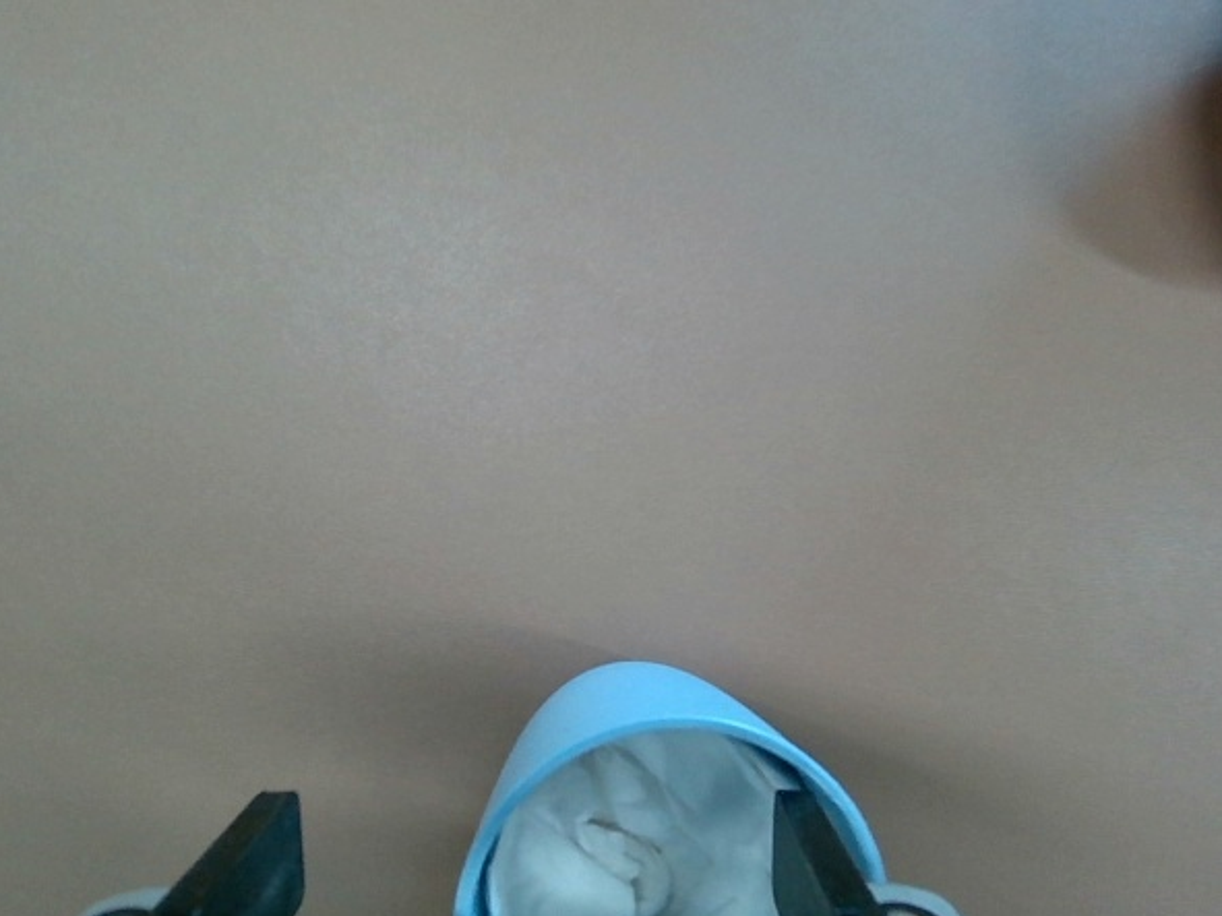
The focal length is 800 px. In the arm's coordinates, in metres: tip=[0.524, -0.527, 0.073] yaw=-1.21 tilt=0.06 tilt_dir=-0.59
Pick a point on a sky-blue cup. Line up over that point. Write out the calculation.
Sky-blue cup: at (635, 724)
Going straight down, the gripper lands at: (541, 752)
Error right in the picture ≈ 0.021 m
Error up in the picture ≈ 0.015 m
Picture right, in the arm's axes = (cos(yaw), sin(yaw)) = (cos(-1.21), sin(-1.21)) = (0.353, -0.936)
Picture up, in the arm's axes = (-sin(yaw), cos(yaw)) = (0.936, 0.353)
Move = error right × picture right + error up × picture up = 0.021 × (0.353, -0.936) + 0.015 × (0.936, 0.353) = (0.021, -0.014) m
New position = tip + move = (0.524, -0.527) + (0.021, -0.014) = (0.545, -0.541) m
Length of the move = √(0.021² + (-0.014)²) = 0.025 m
Lined up before the move (within 0.02 m)? 0.025 ≥ 0.02, so no
